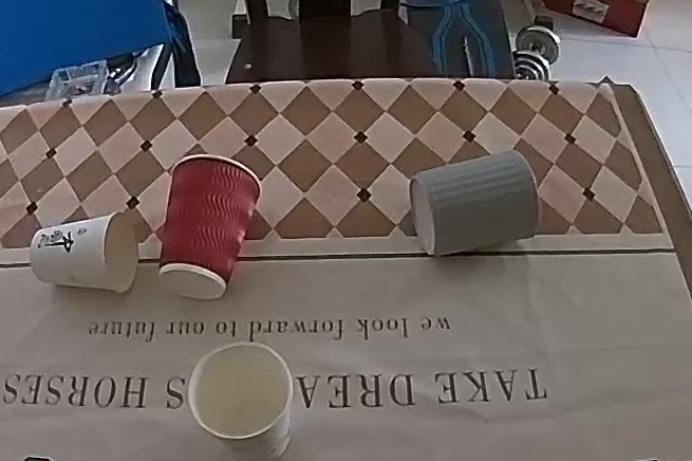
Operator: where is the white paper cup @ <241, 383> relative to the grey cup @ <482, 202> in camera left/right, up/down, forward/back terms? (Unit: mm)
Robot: 199 to the left / 144 down / 92 back
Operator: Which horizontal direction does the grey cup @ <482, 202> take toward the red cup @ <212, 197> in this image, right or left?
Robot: left
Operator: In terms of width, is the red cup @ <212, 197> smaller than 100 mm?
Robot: Yes
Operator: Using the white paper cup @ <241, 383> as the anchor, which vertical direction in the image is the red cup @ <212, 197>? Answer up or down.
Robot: up
